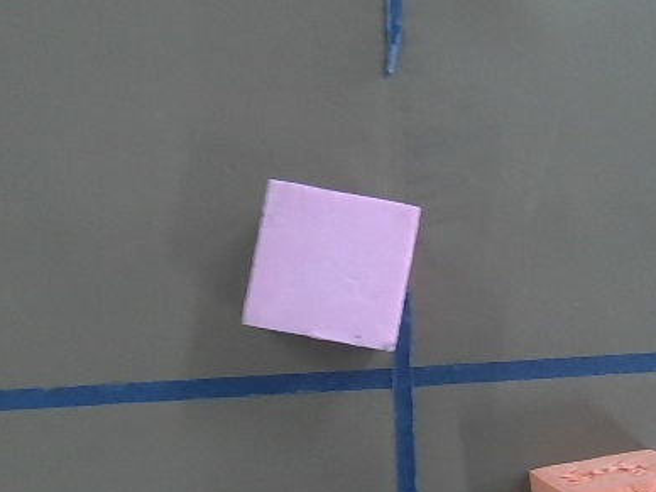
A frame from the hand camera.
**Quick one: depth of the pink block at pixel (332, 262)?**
The distance from the camera to the pink block at pixel (332, 262) is 33.4 cm.

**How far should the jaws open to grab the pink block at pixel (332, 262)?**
The width of the pink block at pixel (332, 262) is 6.5 cm.

